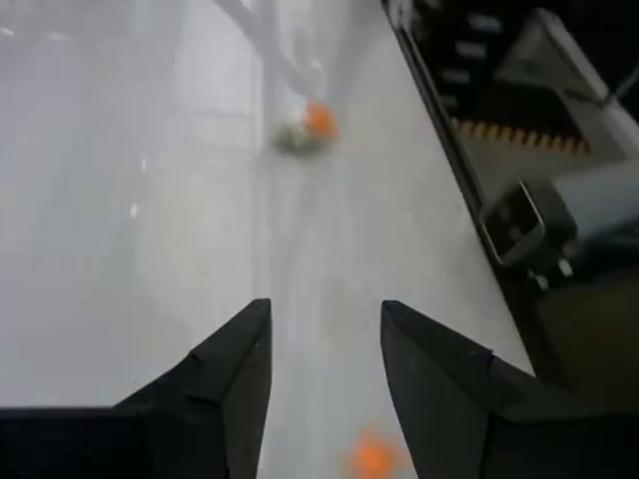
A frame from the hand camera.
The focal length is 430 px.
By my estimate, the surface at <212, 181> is 29.1 cm from the camera.
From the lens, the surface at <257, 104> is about 35.2 cm away.
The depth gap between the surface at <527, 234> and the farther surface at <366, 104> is 11.4 cm.
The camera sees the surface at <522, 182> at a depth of 28.3 cm.
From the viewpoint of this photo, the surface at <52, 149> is 27.6 cm away.
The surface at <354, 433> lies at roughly 21.6 cm from the camera.
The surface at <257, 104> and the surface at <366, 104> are 10.0 cm apart.
